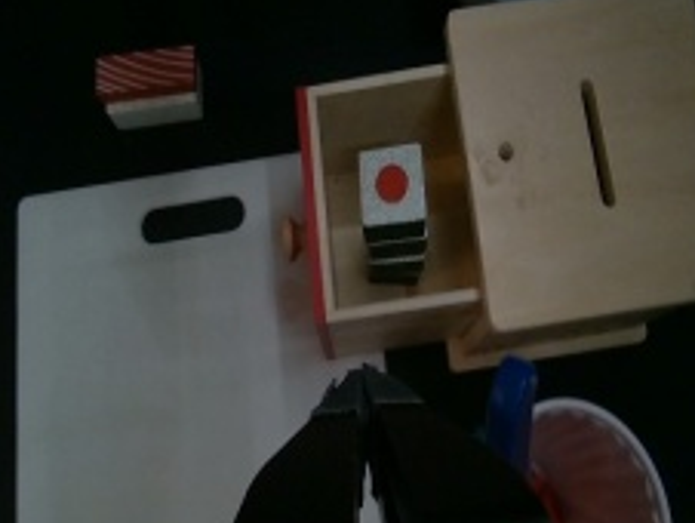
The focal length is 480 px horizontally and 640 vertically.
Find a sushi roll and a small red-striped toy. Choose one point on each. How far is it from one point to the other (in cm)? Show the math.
Sushi roll: at (392, 207), depth ≈ 27.0 cm
Small red-striped toy: at (149, 78), depth ≈ 34.5 cm
Gap in the image plane ≈ 18.8 cm
Depth gap = 34.5 − 27.0 = 7.5 cm
Straight-line distance = √(gap in the image plane² + depth gap²) = √(18.8² + 7.5²) = 20.2 cm
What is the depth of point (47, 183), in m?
0.358
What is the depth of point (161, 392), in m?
0.343
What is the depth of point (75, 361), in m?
0.342
